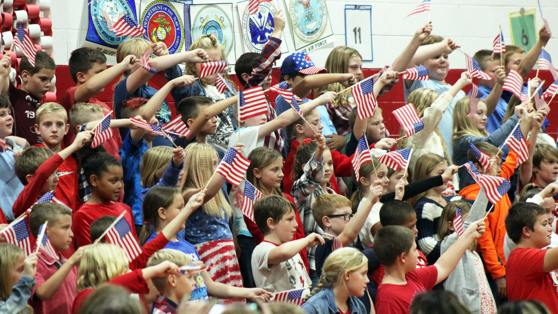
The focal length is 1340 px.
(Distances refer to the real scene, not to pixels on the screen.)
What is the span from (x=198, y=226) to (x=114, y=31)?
120 inches

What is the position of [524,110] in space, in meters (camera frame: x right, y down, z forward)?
(2.04, -0.39, 11.19)

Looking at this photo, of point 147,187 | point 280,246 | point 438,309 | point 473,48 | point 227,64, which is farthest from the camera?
point 473,48

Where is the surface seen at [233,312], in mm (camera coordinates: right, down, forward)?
(-130, 447, 3863)

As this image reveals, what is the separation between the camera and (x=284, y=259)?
304 inches

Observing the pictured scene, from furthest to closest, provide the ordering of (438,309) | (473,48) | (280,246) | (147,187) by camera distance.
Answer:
(473,48) → (147,187) → (280,246) → (438,309)

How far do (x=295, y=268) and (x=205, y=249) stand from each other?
629mm

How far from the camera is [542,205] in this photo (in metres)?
9.62

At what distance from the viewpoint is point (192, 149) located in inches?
361

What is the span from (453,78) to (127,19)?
6888mm

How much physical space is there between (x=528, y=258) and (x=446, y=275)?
51cm

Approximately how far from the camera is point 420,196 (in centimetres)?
1039

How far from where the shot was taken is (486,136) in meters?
12.5

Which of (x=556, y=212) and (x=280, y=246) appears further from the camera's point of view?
(x=556, y=212)

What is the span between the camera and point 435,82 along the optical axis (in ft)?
44.9

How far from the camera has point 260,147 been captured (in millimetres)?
9758

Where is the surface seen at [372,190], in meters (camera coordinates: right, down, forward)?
(0.59, 0.21, 8.45)

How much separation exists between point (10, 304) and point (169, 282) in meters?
0.82

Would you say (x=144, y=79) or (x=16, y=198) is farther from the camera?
(x=144, y=79)

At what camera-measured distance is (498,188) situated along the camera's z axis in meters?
9.27

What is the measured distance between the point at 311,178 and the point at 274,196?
3.85ft

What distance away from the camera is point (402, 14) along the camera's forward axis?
16969 millimetres
